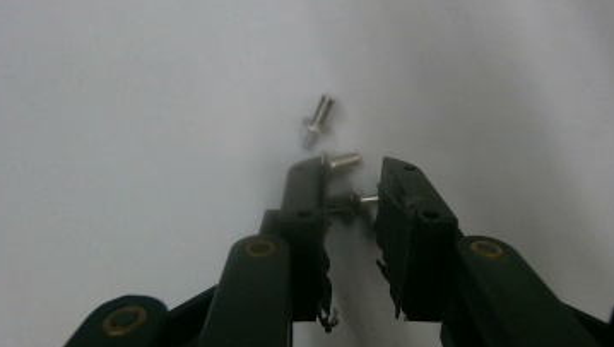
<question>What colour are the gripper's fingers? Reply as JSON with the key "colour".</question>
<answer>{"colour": "black"}</answer>
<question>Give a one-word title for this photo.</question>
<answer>Gripper</answer>
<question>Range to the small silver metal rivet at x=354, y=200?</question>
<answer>112 mm.</answer>
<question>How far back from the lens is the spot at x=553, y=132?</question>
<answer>112 mm.</answer>
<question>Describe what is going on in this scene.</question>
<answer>A black two-fingered gripper reaches in from the bottom of the view over a plain, pale surface. A few small silver metal pieces that look like screws or rivets lie near and between its fingertips. The picture is slightly blurry, and the rest of the surface is empty.</answer>
